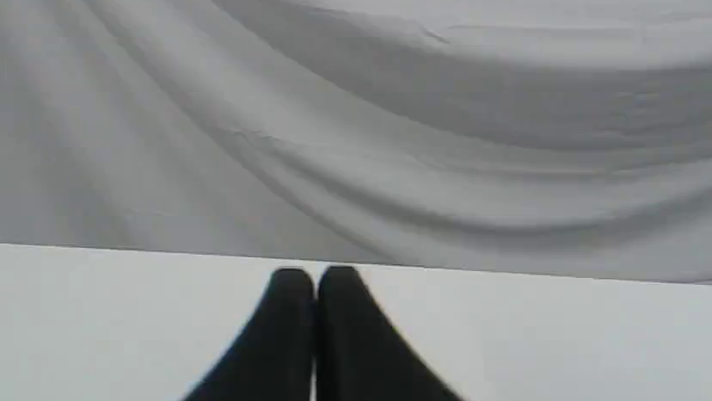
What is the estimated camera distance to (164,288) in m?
0.654

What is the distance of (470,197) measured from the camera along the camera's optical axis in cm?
135.4

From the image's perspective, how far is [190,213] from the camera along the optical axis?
4.618ft

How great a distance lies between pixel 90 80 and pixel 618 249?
97.0cm

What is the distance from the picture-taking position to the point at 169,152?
4.496 ft

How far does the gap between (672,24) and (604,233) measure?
0.372 metres

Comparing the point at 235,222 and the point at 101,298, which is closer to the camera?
the point at 101,298

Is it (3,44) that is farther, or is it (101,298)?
(3,44)

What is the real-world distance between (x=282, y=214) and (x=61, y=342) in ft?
2.731

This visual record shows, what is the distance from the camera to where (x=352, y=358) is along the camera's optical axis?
0.089m

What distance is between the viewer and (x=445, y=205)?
4.466ft

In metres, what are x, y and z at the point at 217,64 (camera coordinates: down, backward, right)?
(-0.233, -1.301, -0.236)

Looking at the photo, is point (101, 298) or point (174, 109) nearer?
point (101, 298)

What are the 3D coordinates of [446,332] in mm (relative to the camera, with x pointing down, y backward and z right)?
(103, -626, 71)

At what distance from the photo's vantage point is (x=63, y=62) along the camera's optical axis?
133.3 centimetres

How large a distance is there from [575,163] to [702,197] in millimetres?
220

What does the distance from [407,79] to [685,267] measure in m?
0.583

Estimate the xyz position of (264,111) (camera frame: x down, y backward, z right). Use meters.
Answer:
(-0.153, -1.324, -0.158)

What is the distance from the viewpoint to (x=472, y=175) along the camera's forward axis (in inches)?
52.66

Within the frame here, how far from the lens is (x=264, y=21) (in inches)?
49.62

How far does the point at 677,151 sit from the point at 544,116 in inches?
8.82
